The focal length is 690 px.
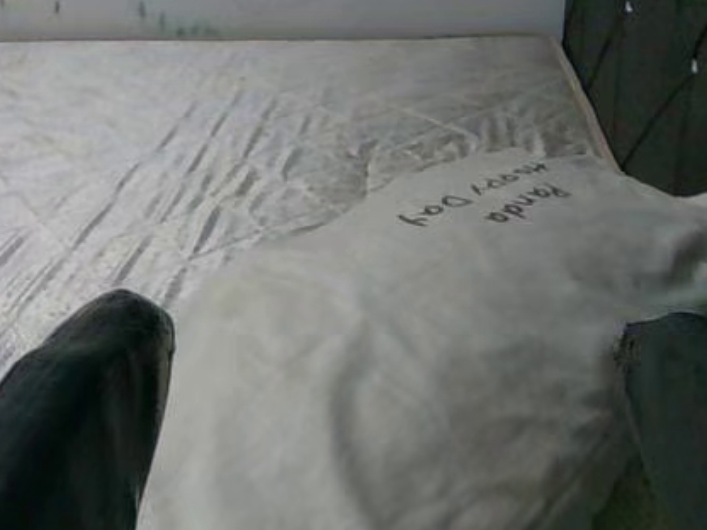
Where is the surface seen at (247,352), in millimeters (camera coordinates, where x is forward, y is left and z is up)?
(378, 59, -49)

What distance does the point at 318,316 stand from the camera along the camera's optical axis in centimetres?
39.8

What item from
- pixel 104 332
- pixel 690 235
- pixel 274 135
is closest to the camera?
pixel 104 332

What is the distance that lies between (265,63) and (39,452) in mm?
1273

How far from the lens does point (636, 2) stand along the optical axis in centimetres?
83.5

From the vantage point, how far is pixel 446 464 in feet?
1.086

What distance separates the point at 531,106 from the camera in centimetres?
105.1

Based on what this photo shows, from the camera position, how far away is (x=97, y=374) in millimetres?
74

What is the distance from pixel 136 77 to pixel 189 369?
99.2cm

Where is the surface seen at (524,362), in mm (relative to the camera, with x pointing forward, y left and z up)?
(383, -95, -55)

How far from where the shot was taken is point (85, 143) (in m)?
1.010

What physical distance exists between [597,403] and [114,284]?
506 mm

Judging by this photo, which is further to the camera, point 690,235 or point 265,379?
point 690,235

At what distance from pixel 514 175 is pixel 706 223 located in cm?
14.6

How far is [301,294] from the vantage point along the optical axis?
0.420 m

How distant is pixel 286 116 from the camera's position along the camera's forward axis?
106.5cm

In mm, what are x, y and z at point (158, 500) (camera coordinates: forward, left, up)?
(312, 90, -109)

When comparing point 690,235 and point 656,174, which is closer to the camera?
point 690,235

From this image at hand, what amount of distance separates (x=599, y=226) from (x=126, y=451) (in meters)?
0.456

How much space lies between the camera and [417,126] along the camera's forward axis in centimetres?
101.0

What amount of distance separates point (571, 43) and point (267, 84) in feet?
1.697

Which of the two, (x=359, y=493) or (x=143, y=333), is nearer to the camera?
(x=143, y=333)

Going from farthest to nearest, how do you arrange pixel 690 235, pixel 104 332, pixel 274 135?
pixel 274 135, pixel 690 235, pixel 104 332
